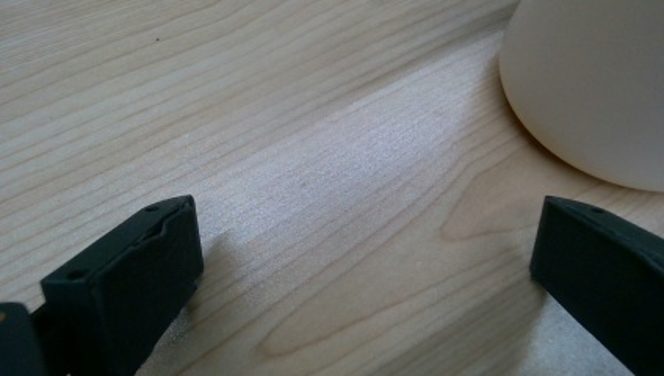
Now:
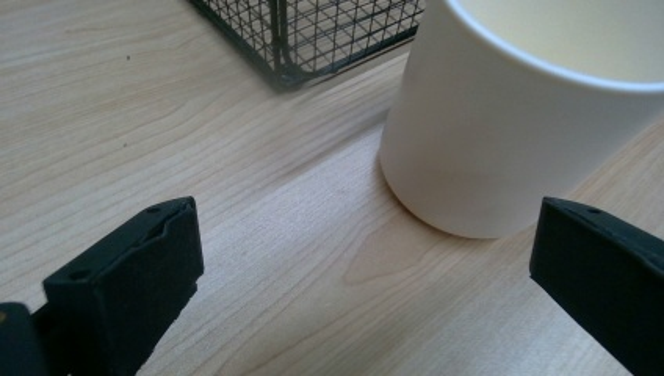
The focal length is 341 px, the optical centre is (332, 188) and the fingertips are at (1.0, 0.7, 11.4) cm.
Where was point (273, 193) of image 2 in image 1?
[344, 109]
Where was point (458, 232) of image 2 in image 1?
[612, 178]
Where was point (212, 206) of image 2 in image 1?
[263, 120]
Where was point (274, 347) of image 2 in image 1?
[342, 315]
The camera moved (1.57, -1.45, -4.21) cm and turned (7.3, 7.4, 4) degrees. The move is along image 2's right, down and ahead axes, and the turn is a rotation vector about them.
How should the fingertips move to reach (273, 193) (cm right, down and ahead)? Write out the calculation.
In image 1: (344, 109)
Lens distortion: small
Without the rotation = (344, 109) rotated by (-7.3, -7.4, -4) degrees = (296, 154)
Parallax in y = 154 - 193 = -39 px
Pixels from centre = 154 - 188 = -34 px
Depth = (focal length × move down - pixels from centre × move ahead) / parallax = (341 × (-1.45) - (-34) × (-4.21)) / (-39) = (-494.45 - 143.14) / (-39) = -637.59 / (-39) = 16.3 cm
Right of the camera = (x - centre x) × depth / focal length = (273 - 332) × 16.3 / 341 = -2.8 cm
Down from the camera = (y - centre y) × depth / focal length = (193 - 188) × 16.3 / 341 = 0.2 cm
Offset = (right, down, depth) - fingertips = (-2.8, 0.2, 16.3) - (1.0, 0.7, 11.4) = (-3.8, -0.5, 4.9) cm
Is that point where the fingertips would close? no
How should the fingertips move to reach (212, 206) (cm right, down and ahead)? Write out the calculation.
In image 1: (263, 120)
Lens distortion: small
Without the rotation = (263, 120) rotated by (-7.3, -7.4, -4) degrees = (214, 169)
Parallax in y = 169 - 206 = -37 px
Pixels from centre = 169 - 188 = -19 px
Depth = (focal length × move down - pixels from centre × move ahead) / parallax = (341 × (-1.45) - (-19) × (-4.21)) / (-37) = (-494.45 - 79.99) / (-37) = -574.44 / (-37) = 15.5 cm
Right of the camera = (x - centre x) × depth / focal length = (212 - 332) × 15.5 / 341 = -5.5 cm
Down from the camera = (y - centre y) × depth / focal length = (206 - 188) × 15.5 / 341 = 0.8 cm
Offset = (right, down, depth) - fingertips = (-5.5, 0.8, 15.5) - (1.0, 0.7, 11.4) = (-6.5, 0.1, 4.1) cm
Is that point where the fingertips would close? no
